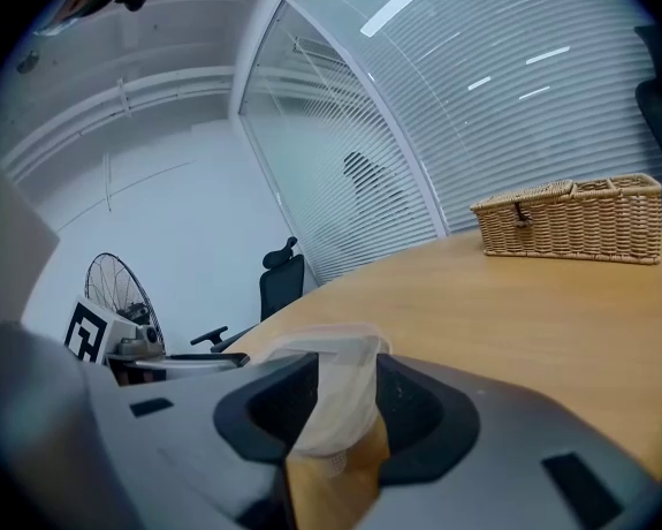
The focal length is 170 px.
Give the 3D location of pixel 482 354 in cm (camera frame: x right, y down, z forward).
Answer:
(14.9, 8.9, 12.5)

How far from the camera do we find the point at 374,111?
0.53m

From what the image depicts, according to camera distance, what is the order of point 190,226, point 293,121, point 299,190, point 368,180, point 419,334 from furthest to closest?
point 190,226
point 299,190
point 293,121
point 368,180
point 419,334

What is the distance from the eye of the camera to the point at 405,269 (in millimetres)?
450

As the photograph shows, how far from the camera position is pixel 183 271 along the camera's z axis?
1.23 m

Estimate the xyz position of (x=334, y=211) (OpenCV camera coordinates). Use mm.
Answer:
(18, -308, 976)

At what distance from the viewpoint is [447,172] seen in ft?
1.53

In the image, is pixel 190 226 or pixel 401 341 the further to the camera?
pixel 190 226

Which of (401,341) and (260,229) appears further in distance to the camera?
(260,229)

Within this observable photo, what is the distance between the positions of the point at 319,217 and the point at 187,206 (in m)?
1.24

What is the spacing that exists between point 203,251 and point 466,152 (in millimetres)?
1777

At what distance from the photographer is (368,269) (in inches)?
24.74

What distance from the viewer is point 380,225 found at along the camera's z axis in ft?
2.53

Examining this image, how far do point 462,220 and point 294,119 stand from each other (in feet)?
3.50

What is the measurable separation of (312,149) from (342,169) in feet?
0.86

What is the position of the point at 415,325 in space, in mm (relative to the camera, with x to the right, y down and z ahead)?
(120, 87, 226)

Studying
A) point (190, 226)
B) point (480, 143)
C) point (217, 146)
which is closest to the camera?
point (480, 143)

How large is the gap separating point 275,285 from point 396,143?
109.2cm

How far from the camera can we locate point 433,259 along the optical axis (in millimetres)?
416

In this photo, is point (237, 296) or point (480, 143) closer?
point (480, 143)

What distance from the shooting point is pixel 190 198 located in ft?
4.24

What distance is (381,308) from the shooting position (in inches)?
12.60

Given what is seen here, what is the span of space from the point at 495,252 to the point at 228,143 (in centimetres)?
220.4
